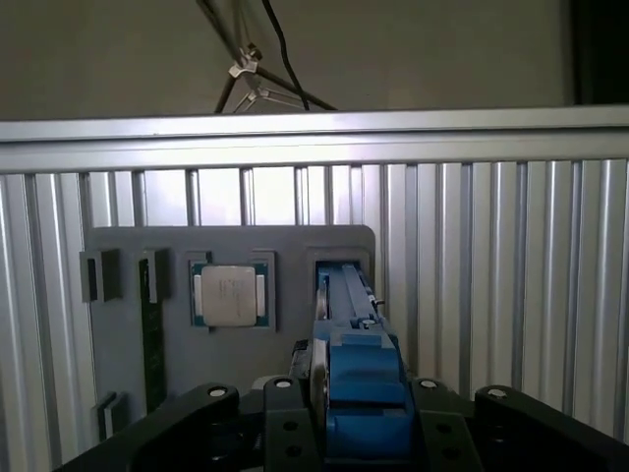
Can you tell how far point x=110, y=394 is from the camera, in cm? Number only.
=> 28.0
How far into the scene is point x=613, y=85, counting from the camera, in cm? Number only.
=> 94.4
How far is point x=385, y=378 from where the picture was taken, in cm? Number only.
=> 11.0
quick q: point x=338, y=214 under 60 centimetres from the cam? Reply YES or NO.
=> YES
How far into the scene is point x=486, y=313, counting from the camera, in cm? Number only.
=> 28.9
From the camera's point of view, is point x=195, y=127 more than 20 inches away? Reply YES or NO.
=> NO
